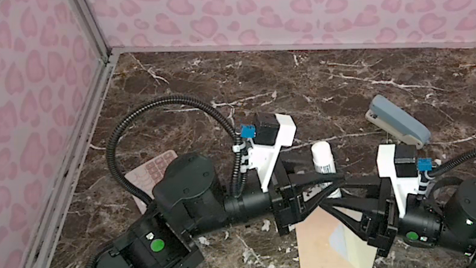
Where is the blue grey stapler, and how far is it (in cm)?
(382, 112), 103.3 cm
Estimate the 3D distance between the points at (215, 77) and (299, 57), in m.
0.228
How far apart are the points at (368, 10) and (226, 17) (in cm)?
37.2
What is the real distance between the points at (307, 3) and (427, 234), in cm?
72.7
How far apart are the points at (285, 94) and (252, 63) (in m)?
0.139
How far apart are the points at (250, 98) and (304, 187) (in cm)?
59.2
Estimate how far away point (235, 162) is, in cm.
52.8
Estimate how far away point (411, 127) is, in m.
1.012
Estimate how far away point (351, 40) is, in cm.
126.4
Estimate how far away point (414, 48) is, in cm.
123.8
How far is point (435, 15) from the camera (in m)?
1.197
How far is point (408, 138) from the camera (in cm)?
101.7
